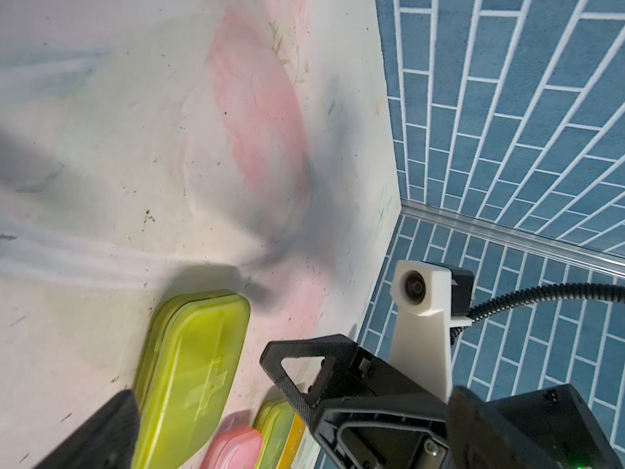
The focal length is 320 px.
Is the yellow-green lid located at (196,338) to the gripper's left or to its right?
left
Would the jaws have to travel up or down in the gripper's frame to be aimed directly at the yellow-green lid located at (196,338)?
down
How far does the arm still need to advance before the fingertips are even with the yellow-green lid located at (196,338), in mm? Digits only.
71
